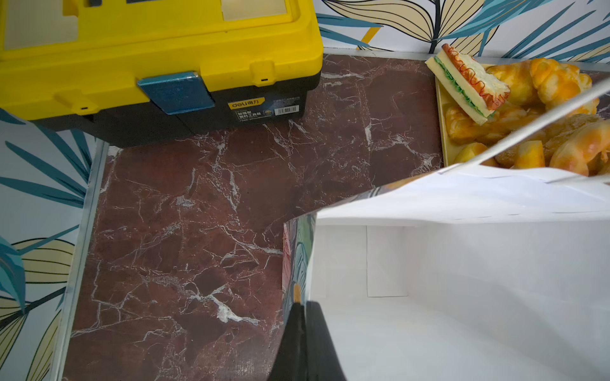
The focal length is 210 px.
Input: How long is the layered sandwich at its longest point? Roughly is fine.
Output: ~140 mm
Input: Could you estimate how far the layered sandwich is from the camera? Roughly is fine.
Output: ~359 mm
